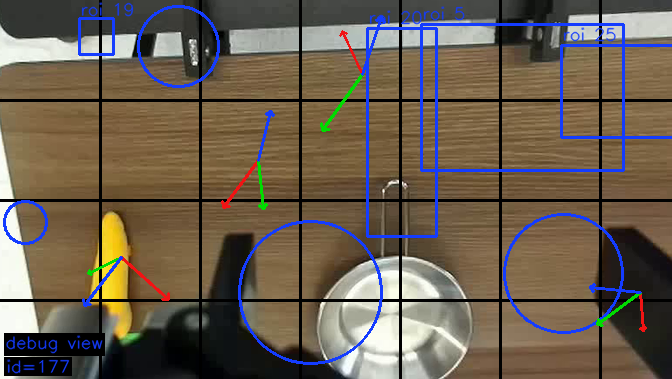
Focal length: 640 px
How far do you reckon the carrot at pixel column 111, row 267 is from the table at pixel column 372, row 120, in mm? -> Approx. 245mm
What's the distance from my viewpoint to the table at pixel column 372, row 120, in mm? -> Approx. 520mm
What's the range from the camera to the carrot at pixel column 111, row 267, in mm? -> Approx. 516mm
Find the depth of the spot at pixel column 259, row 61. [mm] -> Approx. 505mm
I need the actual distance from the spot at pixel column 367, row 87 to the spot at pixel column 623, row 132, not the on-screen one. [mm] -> Approx. 214mm
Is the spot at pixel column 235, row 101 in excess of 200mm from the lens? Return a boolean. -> True
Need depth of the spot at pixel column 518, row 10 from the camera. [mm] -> Approx. 491mm
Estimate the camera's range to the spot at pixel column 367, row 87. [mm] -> Approx. 511mm
